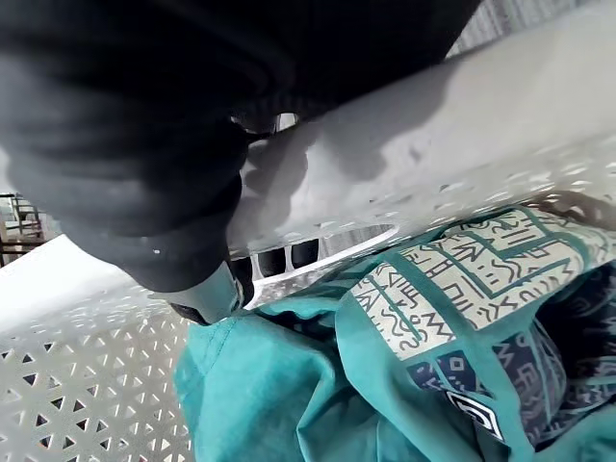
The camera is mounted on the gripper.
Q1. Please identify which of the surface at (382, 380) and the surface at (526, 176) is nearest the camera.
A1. The surface at (526, 176).

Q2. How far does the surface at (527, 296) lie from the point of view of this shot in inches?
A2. 3.9 inches.

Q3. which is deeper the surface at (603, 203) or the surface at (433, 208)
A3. The surface at (603, 203).

